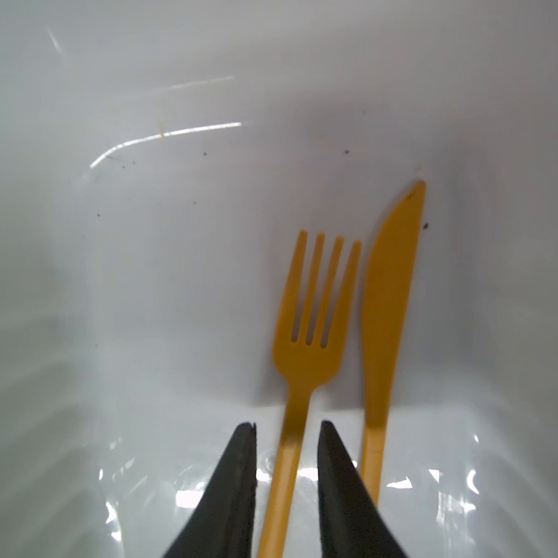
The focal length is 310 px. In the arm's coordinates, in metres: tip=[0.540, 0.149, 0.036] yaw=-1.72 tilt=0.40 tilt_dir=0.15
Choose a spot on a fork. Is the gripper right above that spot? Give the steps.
Fork: pixel (308, 361)
Where the gripper would land: (287, 423)
Gap right in the image ≈ 0.007 m
Gap up in the image ≈ 0.021 m
Image right, in the arm's axes = (cos(yaw), sin(yaw)) = (cos(-1.72), sin(-1.72)) = (-0.149, -0.989)
Image up, in the arm's axes = (-sin(yaw), cos(yaw)) = (0.989, -0.149)
Move = gap right · image right + gap up · image up = 0.007 · (-0.149, -0.989) + 0.021 · (0.989, -0.149) = (0.020, -0.010) m
Target = tip + move = (0.540, 0.149) + (0.020, -0.010) = (0.560, 0.139) m
Distance to move = √(0.020² + (-0.010)²) = 0.022 m
Lined up (within 0.02 m)? 0.022 ≥ 0.02, so no
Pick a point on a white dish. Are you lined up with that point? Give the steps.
White dish: pixel (69, 270)
Where the gripper would land: (287, 423)
Gap right in the image ≈ -0.071 m
Gap up in the image ≈ 0.049 m
Image right, in the arm's axes = (cos(yaw), sin(yaw)) = (cos(-1.72), sin(-1.72)) = (-0.149, -0.989)
Image up, in the arm's axes = (-sin(yaw), cos(yaw)) = (0.989, -0.149)
Move = gap right · image right + gap up · image up = -0.071 · (-0.149, -0.989) + 0.049 · (0.989, -0.149) = (0.059, 0.063) m
Target = tip + move = (0.540, 0.149) + (0.059, 0.063) = (0.599, 0.212) m
Distance to move = √(0.059² + 0.063²) = 0.086 m
Lined up (within 0.02 m)? 0.086 ≥ 0.02, so no
